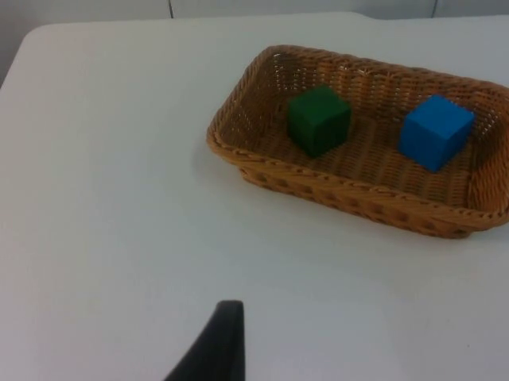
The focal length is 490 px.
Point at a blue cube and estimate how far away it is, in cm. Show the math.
Location: (435, 130)
Edge pixels: (418, 162), (451, 101)
Size in pixels = sqrt((451 - 418)**2 + (162 - 101)**2) = 69 px
Actual size ~ 6.9 cm
Depth = focal length * actual size / size in pixels = 490 * 6.9 / 69 = 49.0 cm
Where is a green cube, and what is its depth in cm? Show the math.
Location: (319, 115)
Edge pixels: (289, 136), (347, 104)
Size in pixels = sqrt((347 - 289)**2 + (136 - 104)**2) = 66 px
Actual size ~ 7.2 cm
Depth = focal length * actual size / size in pixels = 490 * 7.2 / 66 = 53.5 cm
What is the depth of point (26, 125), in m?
0.588
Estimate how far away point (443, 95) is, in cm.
53.4
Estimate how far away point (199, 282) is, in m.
0.446
